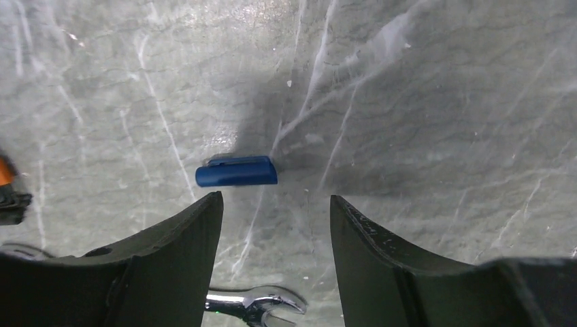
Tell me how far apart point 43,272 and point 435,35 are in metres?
0.14

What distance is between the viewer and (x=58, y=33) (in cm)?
13.3

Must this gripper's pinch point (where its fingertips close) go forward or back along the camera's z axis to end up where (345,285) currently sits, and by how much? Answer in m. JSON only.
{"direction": "back", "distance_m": 0.045}

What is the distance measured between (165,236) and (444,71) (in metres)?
0.13

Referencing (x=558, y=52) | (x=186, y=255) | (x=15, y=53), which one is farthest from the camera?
(x=15, y=53)

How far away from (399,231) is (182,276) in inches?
4.80

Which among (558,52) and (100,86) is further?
(100,86)

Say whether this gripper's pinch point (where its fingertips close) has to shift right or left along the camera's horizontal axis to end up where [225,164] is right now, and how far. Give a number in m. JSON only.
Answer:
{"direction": "left", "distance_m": 0.026}

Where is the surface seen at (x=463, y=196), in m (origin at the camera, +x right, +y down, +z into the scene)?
(0.091, 0.016, 0.152)

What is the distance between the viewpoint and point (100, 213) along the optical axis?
0.602 ft

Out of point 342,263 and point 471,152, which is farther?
point 471,152

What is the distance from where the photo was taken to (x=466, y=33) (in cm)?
11.7

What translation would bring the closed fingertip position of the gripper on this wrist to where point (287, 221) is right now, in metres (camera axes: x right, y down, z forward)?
(0.006, 0.015, 0.022)

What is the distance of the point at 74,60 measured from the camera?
0.455 feet

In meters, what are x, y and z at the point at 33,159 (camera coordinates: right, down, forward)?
(-0.148, -0.003, 0.169)

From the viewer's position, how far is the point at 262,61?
13.0 cm

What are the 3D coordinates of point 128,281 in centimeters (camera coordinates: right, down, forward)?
(-3.4, 2.5, 6.2)

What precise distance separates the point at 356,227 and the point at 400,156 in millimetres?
63

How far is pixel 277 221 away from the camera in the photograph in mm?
172

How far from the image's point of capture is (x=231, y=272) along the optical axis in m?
0.20

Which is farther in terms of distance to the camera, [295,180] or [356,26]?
[295,180]

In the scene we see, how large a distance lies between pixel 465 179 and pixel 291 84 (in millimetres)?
99

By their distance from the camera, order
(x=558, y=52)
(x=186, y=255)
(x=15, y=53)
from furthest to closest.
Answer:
(x=15, y=53) > (x=558, y=52) > (x=186, y=255)

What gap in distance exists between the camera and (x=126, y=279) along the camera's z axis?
0.06 m

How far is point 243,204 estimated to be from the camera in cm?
16.9

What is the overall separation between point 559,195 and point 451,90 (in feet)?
0.27

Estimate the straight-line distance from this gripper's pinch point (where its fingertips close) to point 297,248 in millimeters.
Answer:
47
